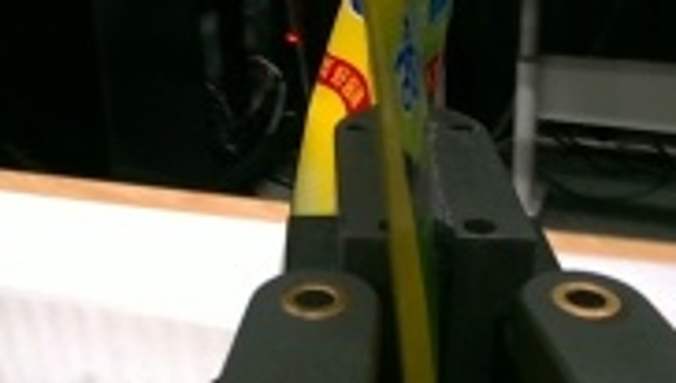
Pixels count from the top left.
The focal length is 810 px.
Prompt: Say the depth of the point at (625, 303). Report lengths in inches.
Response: Around 2.8 inches.

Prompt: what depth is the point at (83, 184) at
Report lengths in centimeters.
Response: Around 68.7 centimeters.

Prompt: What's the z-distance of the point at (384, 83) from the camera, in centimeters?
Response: Around 7.2 centimeters.

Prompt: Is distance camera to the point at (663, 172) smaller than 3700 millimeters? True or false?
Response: True.

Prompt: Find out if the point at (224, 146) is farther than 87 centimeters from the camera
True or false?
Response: True.

